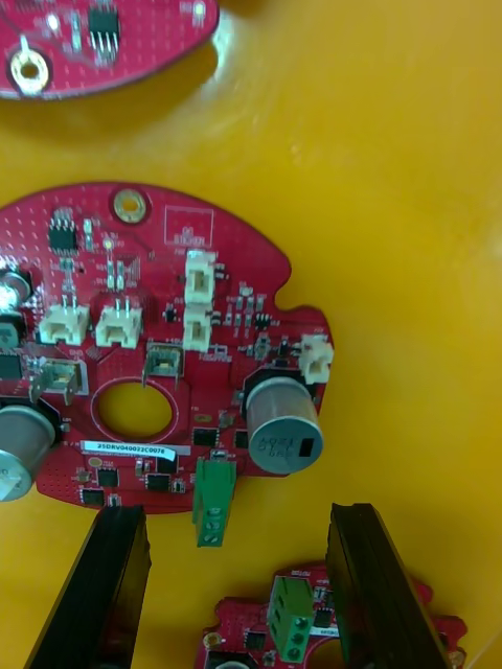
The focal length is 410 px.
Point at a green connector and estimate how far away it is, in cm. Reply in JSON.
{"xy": [212, 501], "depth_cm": 10.1}
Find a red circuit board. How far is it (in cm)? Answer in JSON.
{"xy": [157, 345], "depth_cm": 9.2}
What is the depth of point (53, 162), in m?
0.088
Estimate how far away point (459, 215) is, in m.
0.098
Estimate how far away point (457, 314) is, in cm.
10.5
